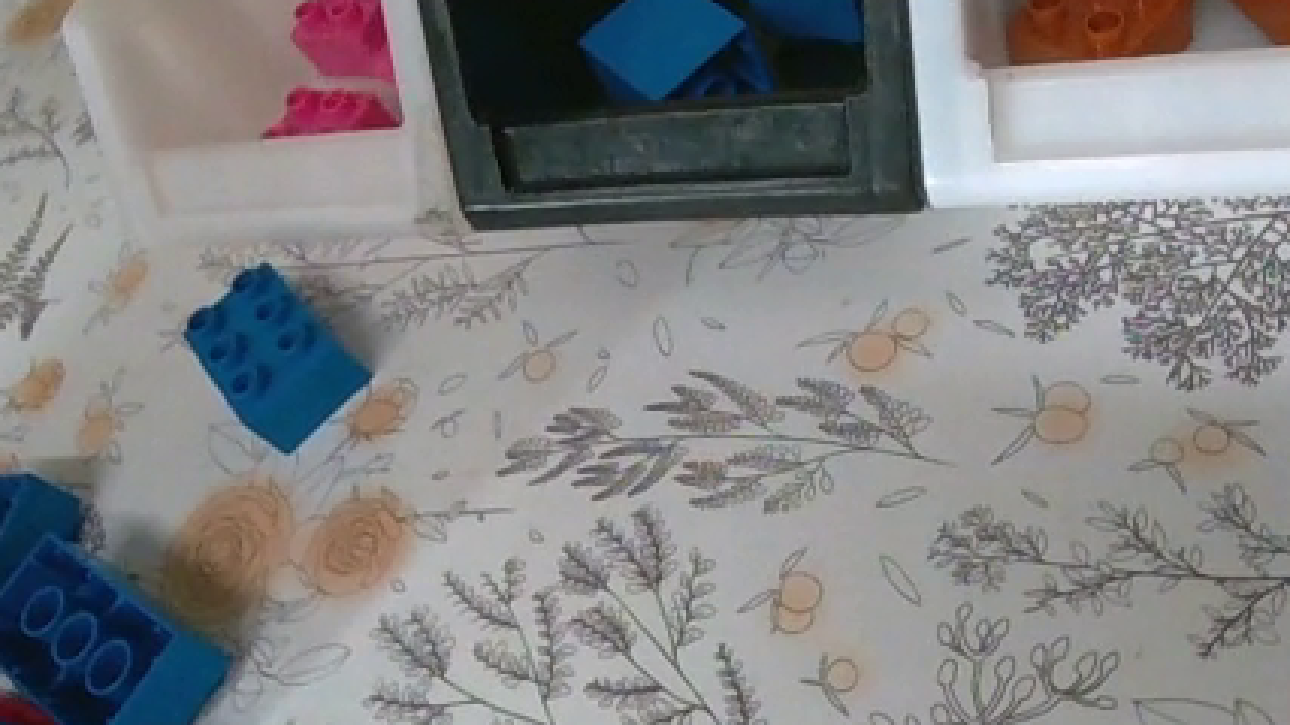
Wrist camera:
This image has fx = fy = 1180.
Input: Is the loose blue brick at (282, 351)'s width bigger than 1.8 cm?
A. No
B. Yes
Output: B
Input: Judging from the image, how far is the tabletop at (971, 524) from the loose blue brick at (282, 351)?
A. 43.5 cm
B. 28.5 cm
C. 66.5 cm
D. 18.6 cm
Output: D
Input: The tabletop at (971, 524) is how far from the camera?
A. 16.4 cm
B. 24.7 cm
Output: B
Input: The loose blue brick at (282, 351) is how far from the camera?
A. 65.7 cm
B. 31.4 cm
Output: B
